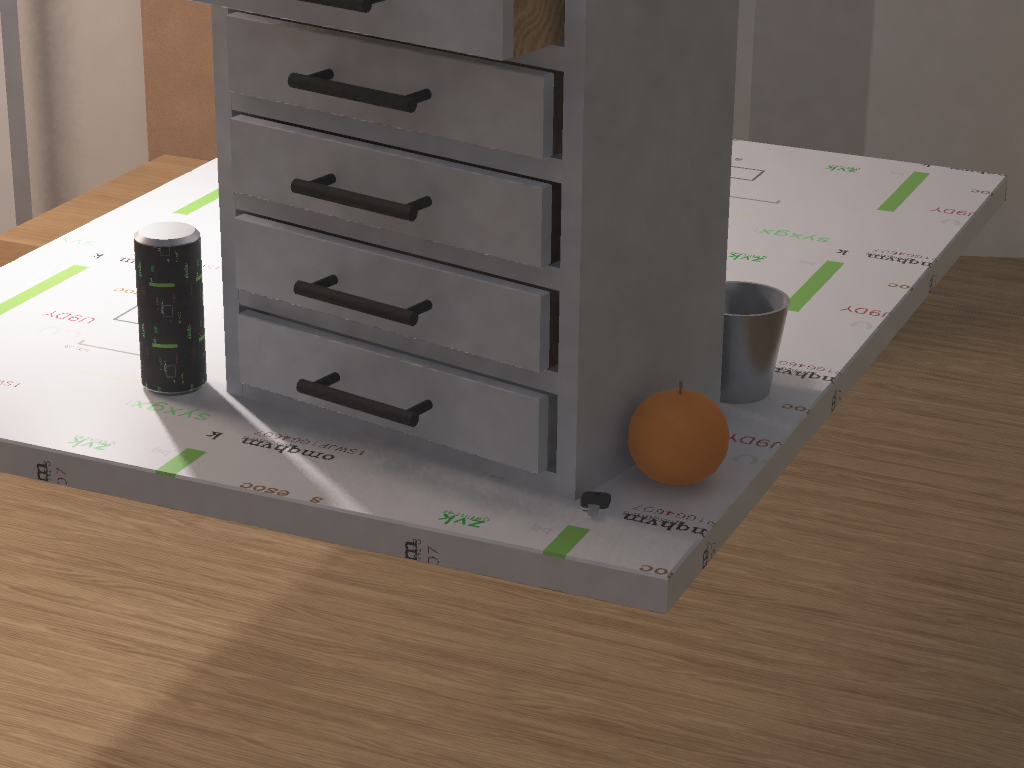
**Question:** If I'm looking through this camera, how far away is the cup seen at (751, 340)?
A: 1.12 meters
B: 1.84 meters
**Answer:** B

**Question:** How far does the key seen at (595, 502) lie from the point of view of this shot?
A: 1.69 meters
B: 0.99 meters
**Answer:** A

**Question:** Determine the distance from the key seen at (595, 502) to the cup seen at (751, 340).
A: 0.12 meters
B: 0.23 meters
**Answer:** B

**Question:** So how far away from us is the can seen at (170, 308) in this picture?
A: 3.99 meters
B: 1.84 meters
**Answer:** B

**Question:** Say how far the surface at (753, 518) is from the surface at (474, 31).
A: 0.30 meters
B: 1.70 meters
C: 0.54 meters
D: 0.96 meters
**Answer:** B

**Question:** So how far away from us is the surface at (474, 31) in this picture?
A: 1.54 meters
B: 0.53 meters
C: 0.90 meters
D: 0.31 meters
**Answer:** A

